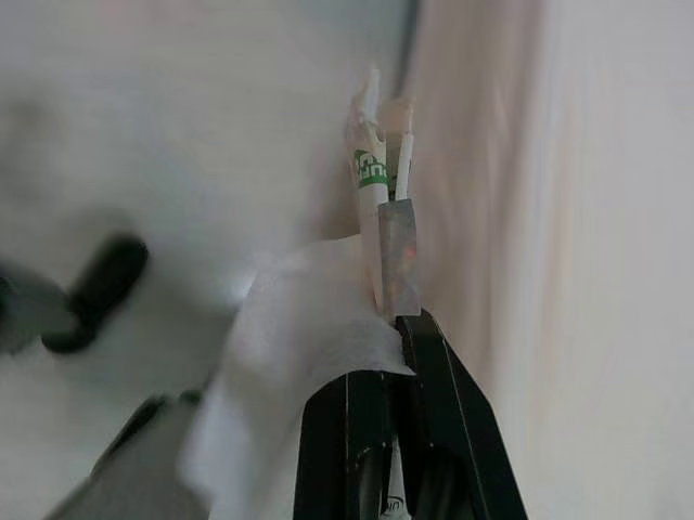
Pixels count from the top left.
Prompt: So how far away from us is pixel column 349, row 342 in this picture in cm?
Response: 8.5

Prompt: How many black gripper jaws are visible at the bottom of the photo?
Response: There are two black gripper jaws visible.

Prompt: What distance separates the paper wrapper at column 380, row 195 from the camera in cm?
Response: 10.3

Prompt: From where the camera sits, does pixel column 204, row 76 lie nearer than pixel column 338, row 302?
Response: no

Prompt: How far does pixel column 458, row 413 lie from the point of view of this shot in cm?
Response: 6.9

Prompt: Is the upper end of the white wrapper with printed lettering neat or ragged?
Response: The upper end of the wrapper is ragged.

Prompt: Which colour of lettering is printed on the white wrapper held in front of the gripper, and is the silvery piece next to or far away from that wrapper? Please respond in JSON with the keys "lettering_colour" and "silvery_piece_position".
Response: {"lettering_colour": "green", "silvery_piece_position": "next to the wrapper"}

